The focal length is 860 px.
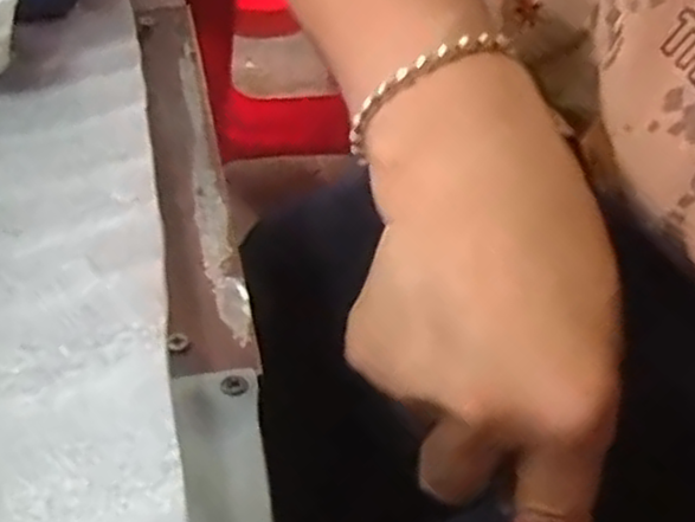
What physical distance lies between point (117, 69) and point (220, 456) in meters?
0.185

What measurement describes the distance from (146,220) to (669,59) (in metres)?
0.156

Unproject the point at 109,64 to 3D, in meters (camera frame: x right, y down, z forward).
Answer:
(-0.097, -0.081, 0.343)

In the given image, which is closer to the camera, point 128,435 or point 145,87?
point 128,435

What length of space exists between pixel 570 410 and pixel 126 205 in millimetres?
147

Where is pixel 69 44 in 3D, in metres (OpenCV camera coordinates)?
(-0.119, -0.093, 0.355)

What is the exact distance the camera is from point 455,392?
0.803 ft

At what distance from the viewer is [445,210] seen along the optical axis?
0.258 m

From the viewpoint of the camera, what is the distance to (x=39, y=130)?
30.7 cm

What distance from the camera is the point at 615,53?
10.62 inches

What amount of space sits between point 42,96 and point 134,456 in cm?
18.1

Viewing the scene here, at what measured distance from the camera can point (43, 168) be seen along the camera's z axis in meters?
0.291

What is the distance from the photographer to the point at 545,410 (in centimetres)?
23.9

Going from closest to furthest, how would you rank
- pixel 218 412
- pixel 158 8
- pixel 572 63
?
pixel 218 412
pixel 572 63
pixel 158 8

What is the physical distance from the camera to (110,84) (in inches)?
12.99

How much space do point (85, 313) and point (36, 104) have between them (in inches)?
4.75

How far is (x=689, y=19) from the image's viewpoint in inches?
9.46

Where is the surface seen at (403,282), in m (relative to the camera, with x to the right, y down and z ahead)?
(0.016, 0.006, 0.261)

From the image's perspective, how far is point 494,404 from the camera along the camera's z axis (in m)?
0.241

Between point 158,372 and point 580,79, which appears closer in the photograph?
point 158,372

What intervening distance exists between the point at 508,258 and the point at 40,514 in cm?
14.1

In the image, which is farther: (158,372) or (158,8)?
(158,8)

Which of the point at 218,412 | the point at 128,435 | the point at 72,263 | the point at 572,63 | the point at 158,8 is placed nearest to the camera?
the point at 128,435
